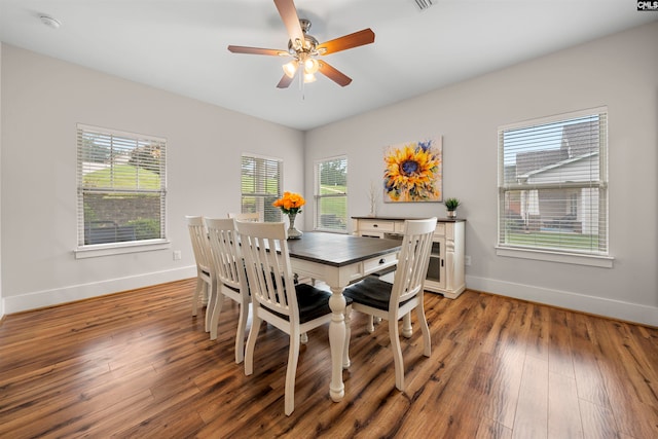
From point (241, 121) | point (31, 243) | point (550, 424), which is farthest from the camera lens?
point (241, 121)

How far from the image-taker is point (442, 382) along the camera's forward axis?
63.5 inches

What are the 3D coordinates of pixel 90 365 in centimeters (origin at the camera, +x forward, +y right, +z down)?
(179, -162, 99)

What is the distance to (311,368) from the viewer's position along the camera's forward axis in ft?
5.76

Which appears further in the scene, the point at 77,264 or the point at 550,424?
the point at 77,264

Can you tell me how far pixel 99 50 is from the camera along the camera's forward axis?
2.65m

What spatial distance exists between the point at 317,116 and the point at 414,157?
1874 mm

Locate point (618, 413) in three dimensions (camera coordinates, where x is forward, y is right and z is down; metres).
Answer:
(1.37, 1.50, 1.01)

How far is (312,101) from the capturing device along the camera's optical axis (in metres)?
3.92

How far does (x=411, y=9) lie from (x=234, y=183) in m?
3.33

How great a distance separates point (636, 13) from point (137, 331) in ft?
16.3

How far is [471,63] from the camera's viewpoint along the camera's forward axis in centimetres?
289

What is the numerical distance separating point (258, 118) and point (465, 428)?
4734 mm

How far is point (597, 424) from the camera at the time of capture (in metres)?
1.30

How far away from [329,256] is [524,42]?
9.32 ft

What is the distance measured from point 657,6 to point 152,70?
474 cm

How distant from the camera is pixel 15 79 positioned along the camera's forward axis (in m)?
2.60

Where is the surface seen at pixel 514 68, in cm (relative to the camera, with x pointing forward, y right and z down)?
(296, 208, -169)

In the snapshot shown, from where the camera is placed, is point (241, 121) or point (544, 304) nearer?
point (544, 304)

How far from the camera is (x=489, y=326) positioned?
2352 mm

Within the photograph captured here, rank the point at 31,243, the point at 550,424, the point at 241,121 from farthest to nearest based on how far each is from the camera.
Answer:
the point at 241,121, the point at 31,243, the point at 550,424

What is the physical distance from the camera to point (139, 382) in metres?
1.62
